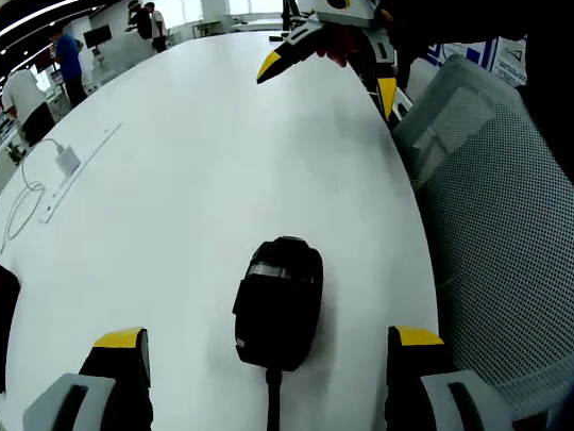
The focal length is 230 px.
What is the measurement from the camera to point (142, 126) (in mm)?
382

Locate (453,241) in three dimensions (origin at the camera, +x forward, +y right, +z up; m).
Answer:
(0.212, 0.196, -0.028)

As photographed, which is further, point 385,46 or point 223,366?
point 385,46

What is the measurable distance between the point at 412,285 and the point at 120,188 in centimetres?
40.0

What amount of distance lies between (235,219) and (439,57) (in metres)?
2.27

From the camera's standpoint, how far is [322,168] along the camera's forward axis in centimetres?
29.2

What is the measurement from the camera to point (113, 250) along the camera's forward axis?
21.0cm

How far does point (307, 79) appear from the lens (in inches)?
20.17

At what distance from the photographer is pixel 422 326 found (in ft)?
0.56

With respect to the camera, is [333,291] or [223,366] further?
[333,291]

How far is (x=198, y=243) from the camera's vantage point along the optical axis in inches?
8.72

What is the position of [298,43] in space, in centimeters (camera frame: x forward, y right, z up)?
(22.3, 1.6, 21.6)

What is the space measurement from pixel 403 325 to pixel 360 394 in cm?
7.5

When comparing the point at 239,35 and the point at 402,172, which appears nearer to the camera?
the point at 402,172

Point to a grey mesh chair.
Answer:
[504,217]

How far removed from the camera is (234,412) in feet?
0.42

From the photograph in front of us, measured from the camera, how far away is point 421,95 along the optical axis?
0.30 m

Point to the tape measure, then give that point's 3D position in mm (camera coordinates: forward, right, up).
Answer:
(279, 302), at (105, -4, -43)

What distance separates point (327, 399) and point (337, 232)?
0.16 m
